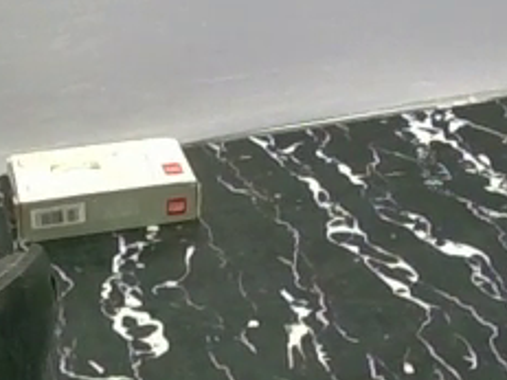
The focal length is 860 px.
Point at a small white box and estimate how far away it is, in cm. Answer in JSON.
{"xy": [82, 190], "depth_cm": 53.0}
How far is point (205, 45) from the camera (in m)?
0.65
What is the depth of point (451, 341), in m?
0.50
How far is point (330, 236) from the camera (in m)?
0.57
